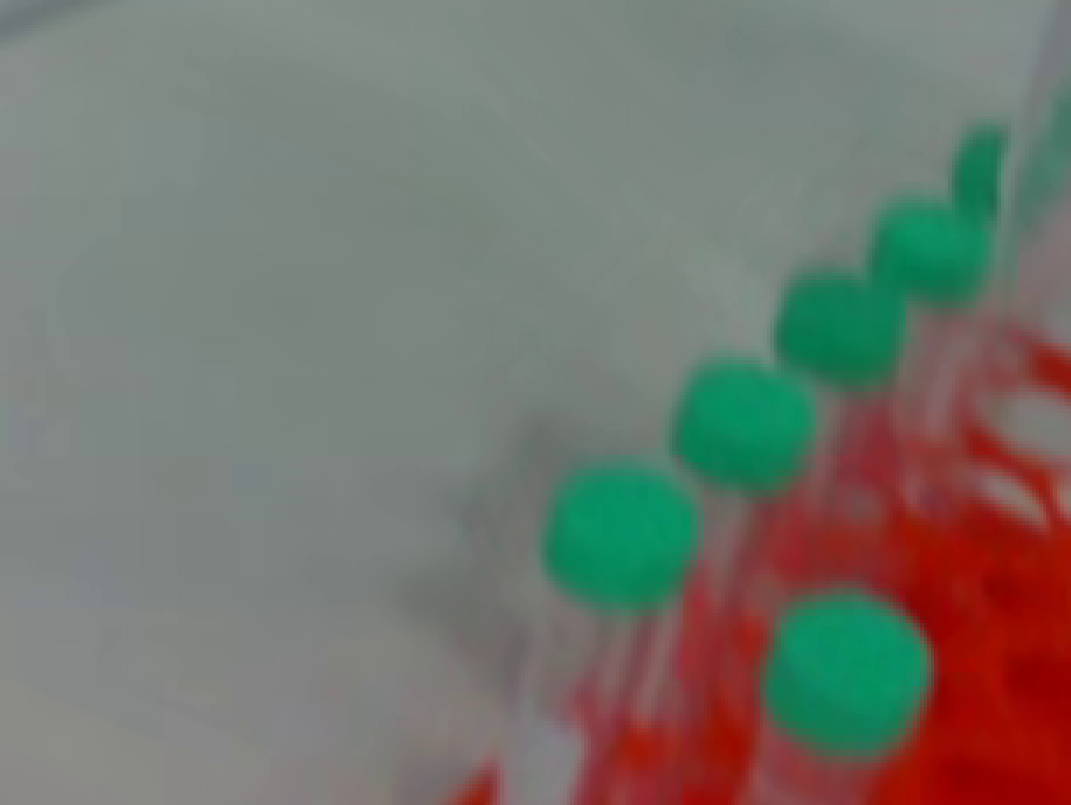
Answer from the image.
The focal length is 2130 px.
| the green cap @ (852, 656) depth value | 27.1 cm |
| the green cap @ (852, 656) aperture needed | 2.0 cm |
